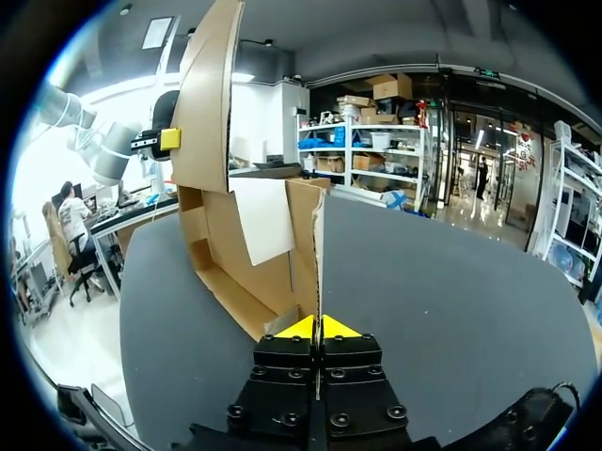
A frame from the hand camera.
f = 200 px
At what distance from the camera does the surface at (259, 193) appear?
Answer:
Depth: 11.3 centimeters.
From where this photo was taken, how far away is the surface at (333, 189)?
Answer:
About 302.9 centimeters.
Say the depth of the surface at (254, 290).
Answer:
Its depth is about 21.7 centimeters.
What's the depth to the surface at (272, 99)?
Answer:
305.1 centimeters, roughly.
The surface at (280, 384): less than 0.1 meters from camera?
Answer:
Yes.
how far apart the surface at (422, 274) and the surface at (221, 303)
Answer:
About 27.8 centimeters apart.
